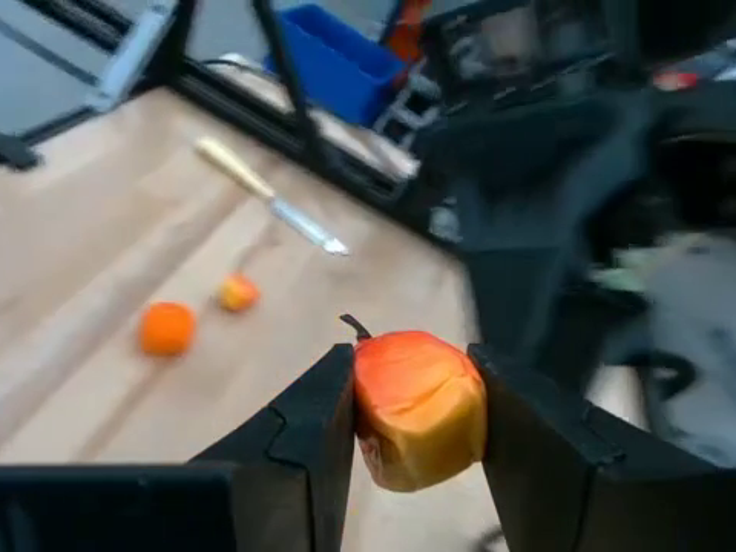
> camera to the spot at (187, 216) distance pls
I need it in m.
0.491 meters.
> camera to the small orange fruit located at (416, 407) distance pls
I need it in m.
0.088 meters.
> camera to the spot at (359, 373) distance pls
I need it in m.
0.096 meters.
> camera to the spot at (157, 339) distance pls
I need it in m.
0.369 meters.
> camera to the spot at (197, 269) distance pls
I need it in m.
0.452 meters.
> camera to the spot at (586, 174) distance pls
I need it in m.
0.142 meters.
